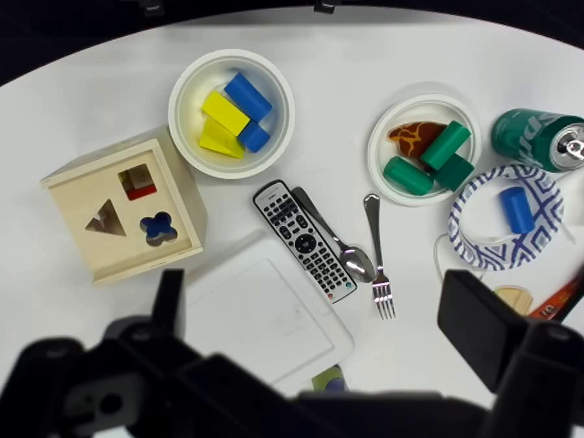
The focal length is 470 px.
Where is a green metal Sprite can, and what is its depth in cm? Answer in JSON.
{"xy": [550, 140], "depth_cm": 52.8}
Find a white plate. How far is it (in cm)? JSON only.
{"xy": [429, 107], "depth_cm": 62.7}
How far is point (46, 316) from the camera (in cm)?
73.3
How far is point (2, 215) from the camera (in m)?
0.680
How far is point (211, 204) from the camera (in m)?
0.677
